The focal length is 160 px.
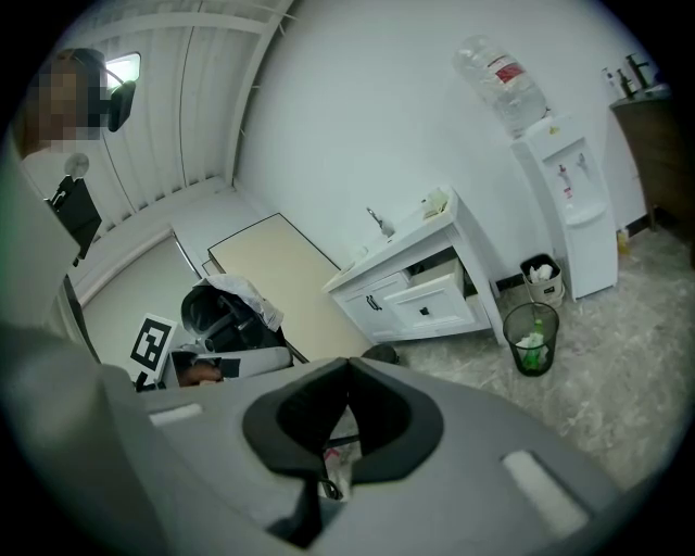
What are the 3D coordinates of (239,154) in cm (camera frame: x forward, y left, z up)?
(161.9, 144.7, 160.0)

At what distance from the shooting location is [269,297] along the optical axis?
4.306ft

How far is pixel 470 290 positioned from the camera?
66.3cm

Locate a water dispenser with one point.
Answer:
(559,207)

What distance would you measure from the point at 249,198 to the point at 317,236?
1.292 m

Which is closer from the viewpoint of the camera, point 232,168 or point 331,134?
point 331,134

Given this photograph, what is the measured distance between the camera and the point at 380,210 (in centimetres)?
113.0

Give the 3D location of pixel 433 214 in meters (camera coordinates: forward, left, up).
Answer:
(0.716, -0.409, 0.299)

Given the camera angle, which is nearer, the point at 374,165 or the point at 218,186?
the point at 374,165

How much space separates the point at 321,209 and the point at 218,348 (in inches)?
51.75

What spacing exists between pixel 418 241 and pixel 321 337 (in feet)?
3.547

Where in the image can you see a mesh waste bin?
[529, 338]

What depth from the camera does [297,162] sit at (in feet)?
4.144

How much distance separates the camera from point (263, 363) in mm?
146

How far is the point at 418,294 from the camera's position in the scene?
55.2 centimetres

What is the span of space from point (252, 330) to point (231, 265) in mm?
1038

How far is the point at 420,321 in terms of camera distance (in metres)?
0.619

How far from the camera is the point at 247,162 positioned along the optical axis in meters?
1.618

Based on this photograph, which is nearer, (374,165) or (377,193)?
(374,165)
